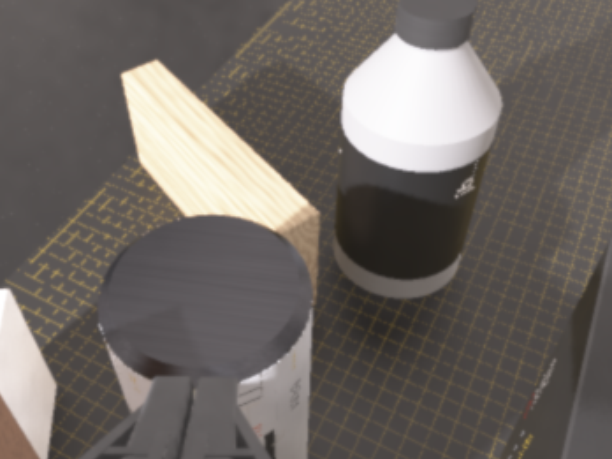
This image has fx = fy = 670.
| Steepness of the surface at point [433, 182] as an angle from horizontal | 90° |
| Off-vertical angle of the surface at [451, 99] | 36° |
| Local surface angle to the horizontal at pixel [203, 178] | 90° |
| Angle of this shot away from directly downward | 43° |
